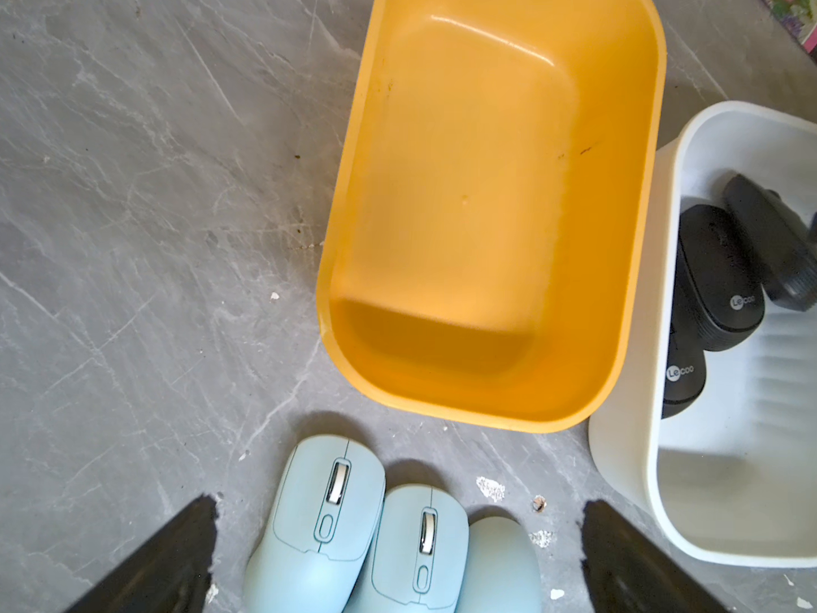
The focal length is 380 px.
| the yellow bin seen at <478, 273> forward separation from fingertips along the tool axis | 7 inches |
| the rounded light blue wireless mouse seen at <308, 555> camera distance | 8 inches |
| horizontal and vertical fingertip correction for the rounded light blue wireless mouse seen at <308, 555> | left 2 inches / down 4 inches |
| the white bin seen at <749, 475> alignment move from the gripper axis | right 10 inches / down 5 inches |
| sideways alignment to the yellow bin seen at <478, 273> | right 2 inches |
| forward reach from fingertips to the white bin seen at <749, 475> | 5 inches |
